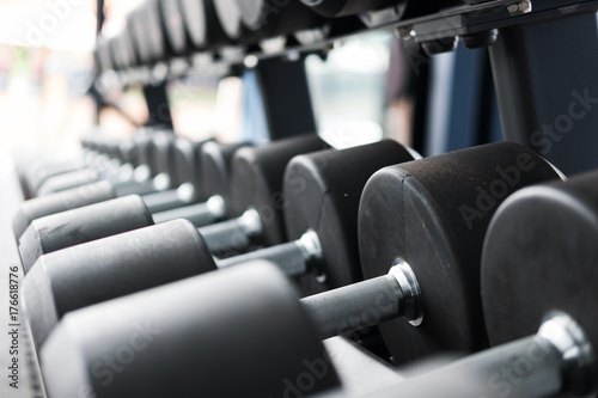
<question>What is the distance between the camera and the metal handle seen at (367, 302) (inches)? Number only.</question>
<answer>30.2</answer>
<question>Work out whether the point at (225, 329) or the rubber coated dumbbell head seen at (440, 236) is the more distant one.</question>
<answer>rubber coated dumbbell head seen at (440, 236)</answer>
<question>How far back from the lens is the point at (596, 288) (inches)? Number only.</question>
<answer>23.1</answer>
